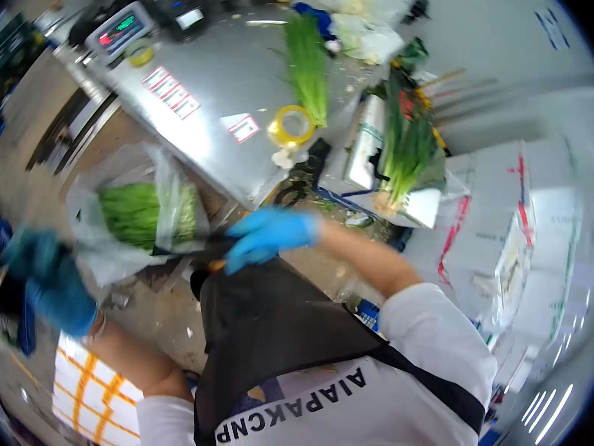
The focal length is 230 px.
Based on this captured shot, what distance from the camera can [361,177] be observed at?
87.5 centimetres

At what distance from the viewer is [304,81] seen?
0.602 meters

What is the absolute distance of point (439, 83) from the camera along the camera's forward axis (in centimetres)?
137.5

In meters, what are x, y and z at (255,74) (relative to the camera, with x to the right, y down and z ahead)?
(-0.118, -0.444, 0.573)

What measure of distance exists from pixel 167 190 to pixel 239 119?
10.99 inches

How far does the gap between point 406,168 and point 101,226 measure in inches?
44.31

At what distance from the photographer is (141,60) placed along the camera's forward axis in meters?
0.435

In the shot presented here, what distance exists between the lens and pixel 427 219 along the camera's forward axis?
3.465 ft

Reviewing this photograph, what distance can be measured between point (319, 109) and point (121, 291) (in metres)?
1.544

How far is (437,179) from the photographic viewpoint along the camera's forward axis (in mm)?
1016

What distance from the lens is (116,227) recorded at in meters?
0.545

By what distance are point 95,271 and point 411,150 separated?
1.362 metres

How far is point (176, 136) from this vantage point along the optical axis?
0.510 meters

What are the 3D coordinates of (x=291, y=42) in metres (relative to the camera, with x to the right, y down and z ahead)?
(-0.008, -0.598, 0.585)

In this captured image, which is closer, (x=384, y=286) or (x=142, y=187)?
(x=384, y=286)

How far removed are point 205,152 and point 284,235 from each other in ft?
1.215

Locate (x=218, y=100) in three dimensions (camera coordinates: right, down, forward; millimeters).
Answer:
(-214, -341, 545)

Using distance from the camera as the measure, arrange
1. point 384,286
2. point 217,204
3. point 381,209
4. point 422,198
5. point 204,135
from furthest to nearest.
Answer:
1. point 422,198
2. point 381,209
3. point 217,204
4. point 204,135
5. point 384,286

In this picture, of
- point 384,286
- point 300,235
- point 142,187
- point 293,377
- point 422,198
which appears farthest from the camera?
point 422,198

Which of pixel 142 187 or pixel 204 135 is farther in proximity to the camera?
pixel 142 187

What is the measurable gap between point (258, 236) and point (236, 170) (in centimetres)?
31.9

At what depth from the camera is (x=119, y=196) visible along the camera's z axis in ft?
1.920

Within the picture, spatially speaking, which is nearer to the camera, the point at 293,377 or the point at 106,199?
the point at 293,377
